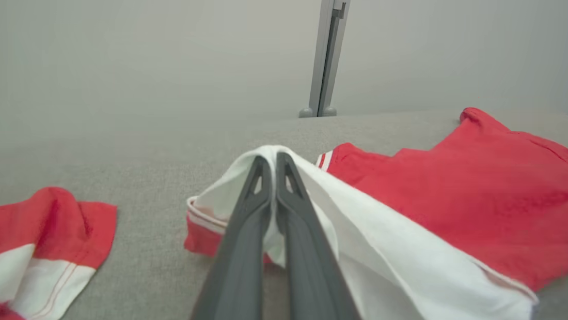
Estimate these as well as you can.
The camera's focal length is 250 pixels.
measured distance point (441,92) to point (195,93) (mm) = 719
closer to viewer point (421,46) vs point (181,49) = point (181,49)
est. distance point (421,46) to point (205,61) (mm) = 560
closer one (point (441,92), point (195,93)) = point (195,93)
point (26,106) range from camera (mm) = 536
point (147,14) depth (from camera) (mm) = 483
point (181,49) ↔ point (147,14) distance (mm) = 90
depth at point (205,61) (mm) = 564
